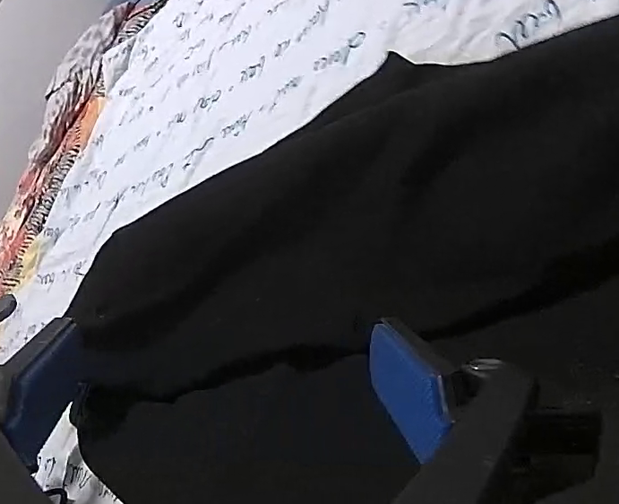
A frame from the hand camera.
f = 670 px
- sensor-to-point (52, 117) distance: 1.45 m
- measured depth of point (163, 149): 0.61 m
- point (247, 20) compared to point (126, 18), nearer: point (247, 20)
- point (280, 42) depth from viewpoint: 0.50 m
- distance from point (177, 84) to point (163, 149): 0.11 m
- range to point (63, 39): 2.40 m
